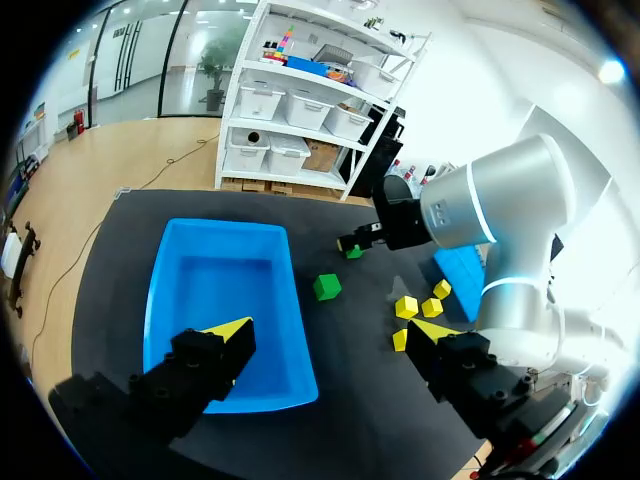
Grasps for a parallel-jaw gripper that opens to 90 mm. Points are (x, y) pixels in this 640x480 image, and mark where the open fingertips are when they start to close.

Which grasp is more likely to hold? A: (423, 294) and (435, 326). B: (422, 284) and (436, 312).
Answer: A

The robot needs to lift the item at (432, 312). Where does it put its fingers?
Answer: [[426, 299], [432, 321]]

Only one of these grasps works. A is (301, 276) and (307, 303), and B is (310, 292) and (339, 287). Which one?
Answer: B

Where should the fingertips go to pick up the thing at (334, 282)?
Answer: [[320, 272], [334, 307]]

